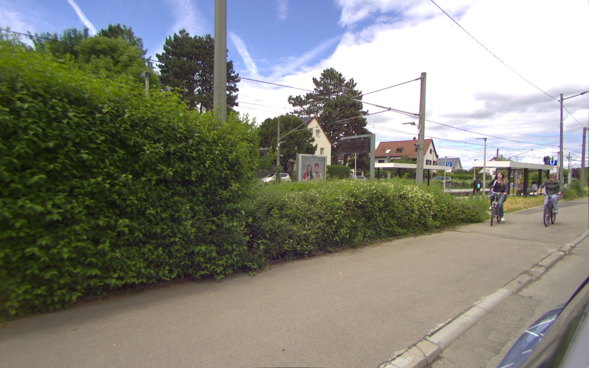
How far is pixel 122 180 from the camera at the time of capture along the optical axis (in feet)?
11.8

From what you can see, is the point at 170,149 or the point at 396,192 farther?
the point at 396,192

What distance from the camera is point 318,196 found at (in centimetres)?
637

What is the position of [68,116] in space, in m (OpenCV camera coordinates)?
(-2.37, -0.65, 3.24)

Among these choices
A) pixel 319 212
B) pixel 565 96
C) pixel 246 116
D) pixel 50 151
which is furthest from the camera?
pixel 565 96

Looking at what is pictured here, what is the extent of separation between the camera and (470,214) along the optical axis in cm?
1065

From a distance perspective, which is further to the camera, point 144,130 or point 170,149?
point 170,149

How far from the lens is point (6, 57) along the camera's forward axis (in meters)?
2.94

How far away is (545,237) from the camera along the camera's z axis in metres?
7.91

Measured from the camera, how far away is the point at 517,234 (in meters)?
8.40

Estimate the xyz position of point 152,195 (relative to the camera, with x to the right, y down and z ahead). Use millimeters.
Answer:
(-1702, 174, 3755)

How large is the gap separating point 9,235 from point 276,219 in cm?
373

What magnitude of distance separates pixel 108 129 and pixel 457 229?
367 inches

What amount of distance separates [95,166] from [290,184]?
4845 mm

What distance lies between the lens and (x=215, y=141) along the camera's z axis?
4.52m

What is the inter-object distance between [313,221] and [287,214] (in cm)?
53

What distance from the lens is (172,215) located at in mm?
3993

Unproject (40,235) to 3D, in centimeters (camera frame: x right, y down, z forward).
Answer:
(-257, 55, 313)

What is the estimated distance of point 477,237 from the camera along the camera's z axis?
7.91m

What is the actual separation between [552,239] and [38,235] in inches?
408

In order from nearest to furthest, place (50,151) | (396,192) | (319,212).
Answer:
1. (50,151)
2. (319,212)
3. (396,192)

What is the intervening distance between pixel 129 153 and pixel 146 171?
276 mm

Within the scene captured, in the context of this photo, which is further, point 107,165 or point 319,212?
point 319,212
